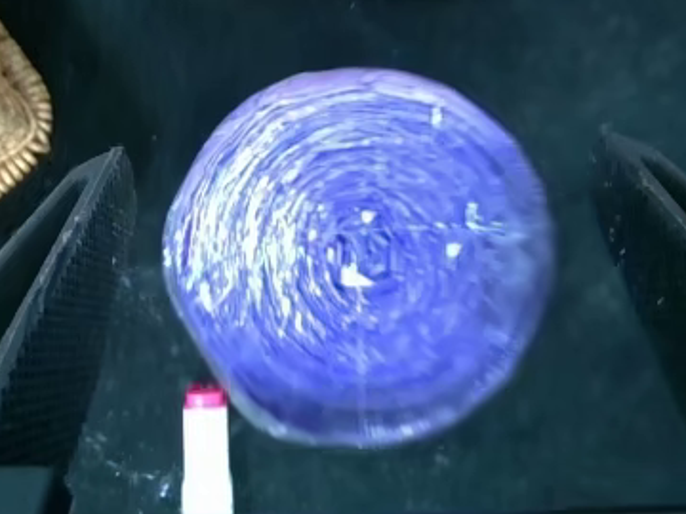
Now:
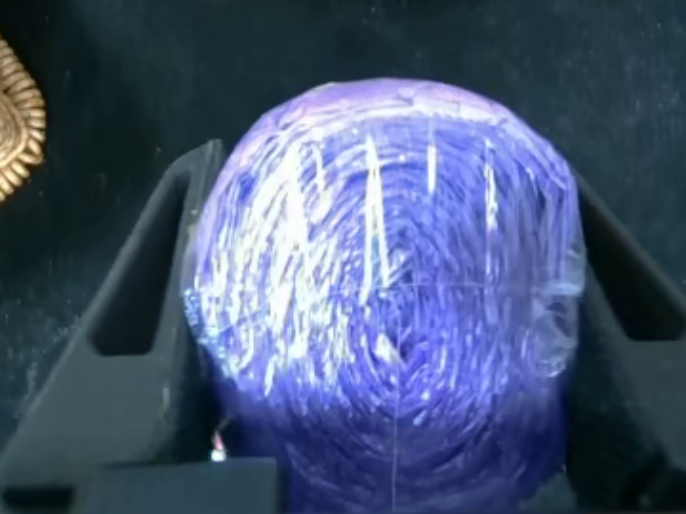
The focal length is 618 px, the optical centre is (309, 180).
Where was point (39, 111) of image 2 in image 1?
[45, 104]
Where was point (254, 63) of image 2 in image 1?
[242, 58]
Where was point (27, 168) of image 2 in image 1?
[35, 156]
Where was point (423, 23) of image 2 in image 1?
[398, 20]
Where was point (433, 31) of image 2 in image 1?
[407, 27]
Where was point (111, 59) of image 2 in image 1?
[111, 56]
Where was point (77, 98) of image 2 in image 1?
[80, 91]
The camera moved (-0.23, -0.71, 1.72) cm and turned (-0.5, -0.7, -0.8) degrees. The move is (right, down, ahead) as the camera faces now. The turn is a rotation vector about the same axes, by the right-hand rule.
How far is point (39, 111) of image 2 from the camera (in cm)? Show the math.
Same point in image 1: (45, 104)
Lens distortion: small
Corrected for the turn = (45, 104) rotated by (0.5, 0.7, 0.8) degrees = (55, 95)
Shift in x = 55 − 39 = 16 px
Pixels from centre = 55 − 309 = -254 px
Depth = (focal length × move right − pixels from centre × move ahead) ÷ shift = (618 × (-0.23) − (-254) × 1.72) ÷ 16 = (-142.14 − (-436.88)) ÷ 16 = 294.74 ÷ 16 = 18.4 cm
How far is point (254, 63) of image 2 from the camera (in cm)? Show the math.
Same point in image 1: (242, 58)
Lens distortion: small
Corrected for the turn = (242, 58) rotated by (0.5, 0.7, 0.8) degrees = (251, 52)
Shift in y = 52 − 63 = -11 px
Pixels from centre = 52 − 180 = -128 px
Depth = (focal length × move down − pixels from centre × move ahead) ÷ shift = (618 × (-0.71) − (-128) × 1.72) ÷ (-11) = (-438.78 − (-220.16)) ÷ (-11) = -218.62 ÷ (-11) = 19.9 cm
